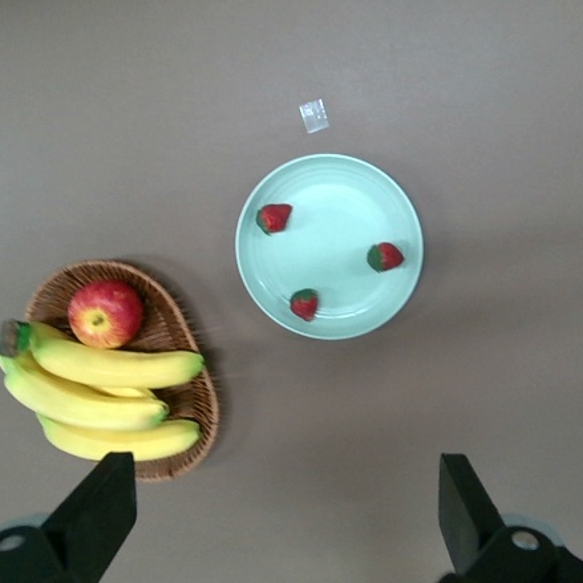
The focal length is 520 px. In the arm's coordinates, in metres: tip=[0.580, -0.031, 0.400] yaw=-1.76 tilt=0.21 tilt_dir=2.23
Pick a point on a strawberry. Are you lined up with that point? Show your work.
Strawberry: at (384, 256)
Going straight down, the gripper lands at: (364, 237)
Offset right in the picture ≈ 0.023 m
Offset up in the picture ≈ -0.014 m
Picture right, in the arm's axes = (cos(yaw), sin(yaw)) = (cos(-1.76), sin(-1.76)) = (-0.188, -0.982)
Picture up, in the arm's axes = (-sin(yaw), cos(yaw)) = (0.982, -0.188)
Move = offset right × picture right + offset up × picture up = 0.023 × (-0.188, -0.982) + (-0.014) × (0.982, -0.188) = (-0.018, -0.020) m
New position = tip + move = (0.580, -0.031) + (-0.018, -0.020) = (0.562, -0.051) m
Length of the move = √((-0.018)² + (-0.020)²) = 0.027 m
Lined up (within 0.02 m)? 0.027 ≥ 0.02, so no
